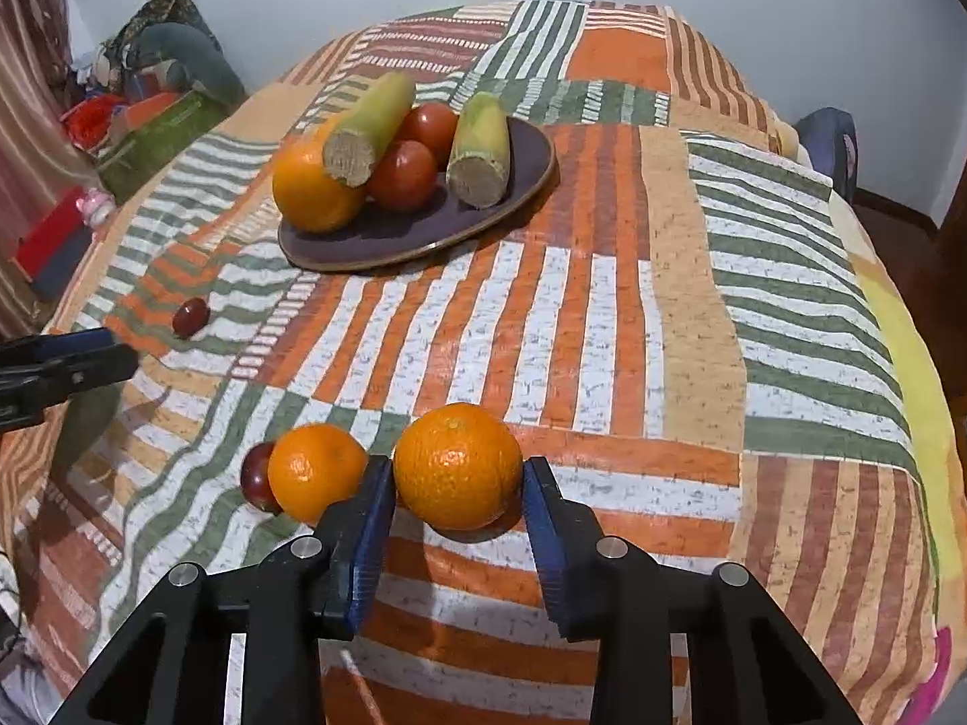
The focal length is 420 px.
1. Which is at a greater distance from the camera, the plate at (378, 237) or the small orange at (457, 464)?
The farther one is the plate.
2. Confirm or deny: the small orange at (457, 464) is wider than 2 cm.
yes
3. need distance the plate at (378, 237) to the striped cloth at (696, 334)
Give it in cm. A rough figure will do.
Close to 19 cm.
